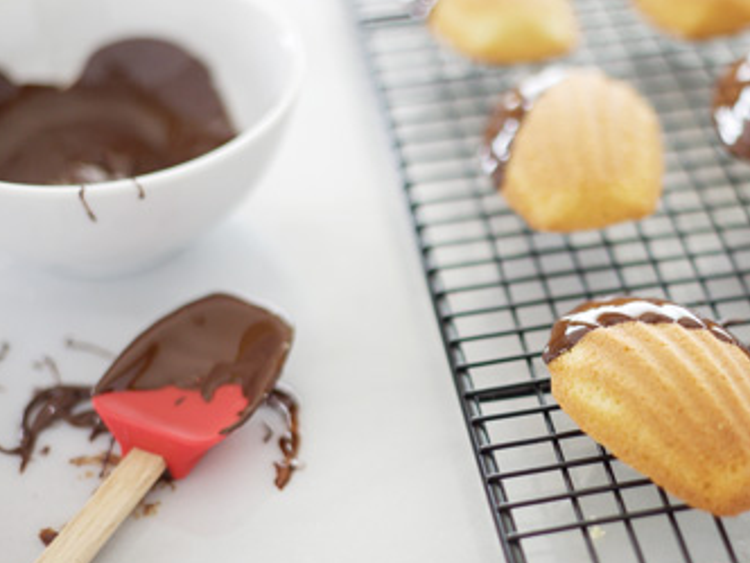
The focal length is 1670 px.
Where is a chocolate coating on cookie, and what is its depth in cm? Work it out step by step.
Position in the image: (624, 315)
Endpoints: (552, 326), (733, 335)
Size in pixels = sqrt((733 - 552)**2 + (335 - 326)**2) = 181 px
Physical size ~ 4.1 cm
Depth = focal length * physical size / size in pixels = 1670 * 4.1 / 181 = 37.8 cm
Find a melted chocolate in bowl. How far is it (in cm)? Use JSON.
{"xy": [80, 118], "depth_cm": 44.2}
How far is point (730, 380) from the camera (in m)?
0.367
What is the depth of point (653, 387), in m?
0.366
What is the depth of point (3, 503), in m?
0.373
